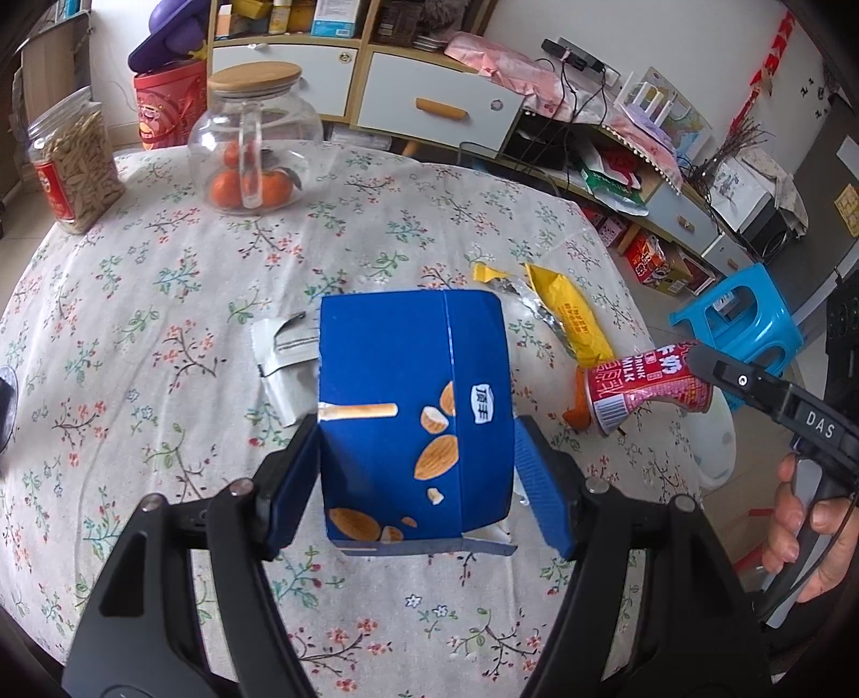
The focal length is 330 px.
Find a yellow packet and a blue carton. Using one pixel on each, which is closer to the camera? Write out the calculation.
Yellow packet: at (553, 286), depth ~ 30.2 cm
Blue carton: at (416, 406), depth ~ 10.6 cm
Depths: 10.6 < 30.2
Closer: blue carton
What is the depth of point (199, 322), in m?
0.196
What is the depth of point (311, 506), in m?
0.161
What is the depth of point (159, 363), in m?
0.172
